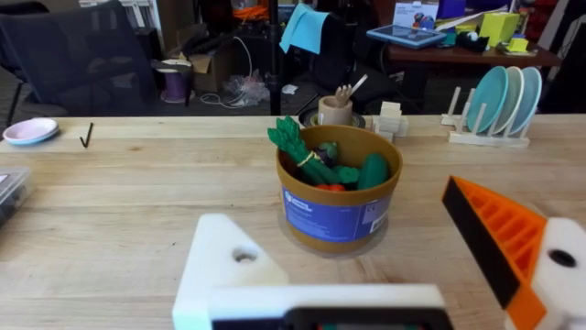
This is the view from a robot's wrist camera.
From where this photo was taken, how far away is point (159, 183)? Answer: ~49.7 cm
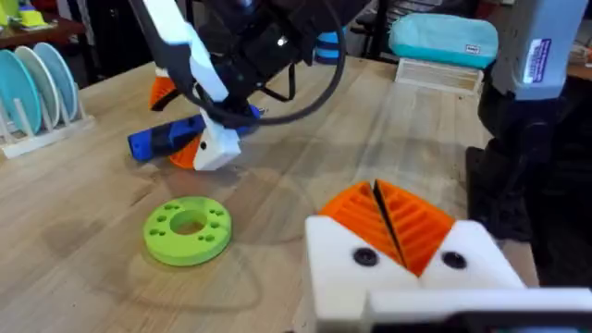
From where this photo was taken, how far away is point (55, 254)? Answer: ~34.0 cm
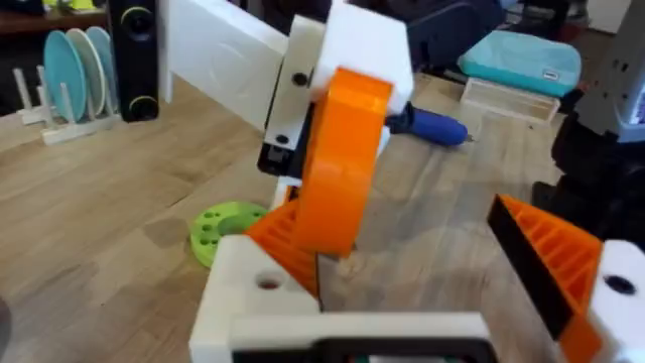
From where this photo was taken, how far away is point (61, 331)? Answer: ~28.6 cm
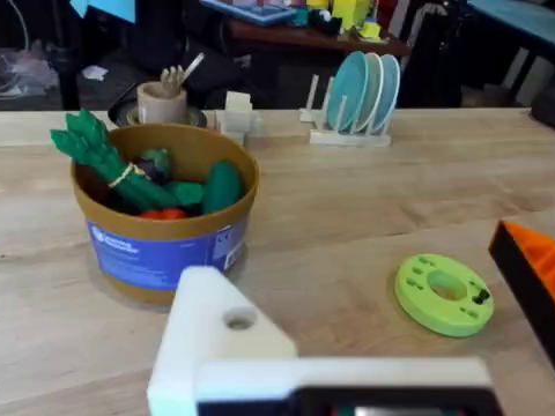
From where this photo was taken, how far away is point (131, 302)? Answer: ~34.7 cm
